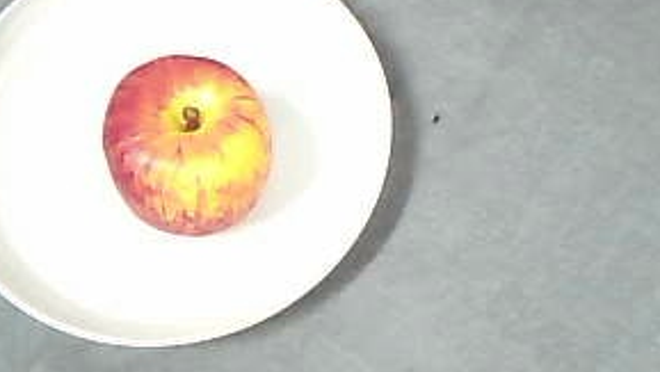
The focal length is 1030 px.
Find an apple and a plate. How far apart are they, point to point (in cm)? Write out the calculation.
Apple: at (186, 124), depth ~ 42.3 cm
Plate: at (44, 224), depth ~ 45.9 cm
Gap in the image plane ~ 8.1 cm
Depth gap = 45.9 - 42.3 = 3.6 cm
Total distance = sqrt(gap in the image plane**2 + depth gap**2) = sqrt(8.1**2 + 3.6**2) = 8.9 cm
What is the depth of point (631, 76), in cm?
49.6
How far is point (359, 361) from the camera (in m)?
0.448
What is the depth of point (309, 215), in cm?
46.5
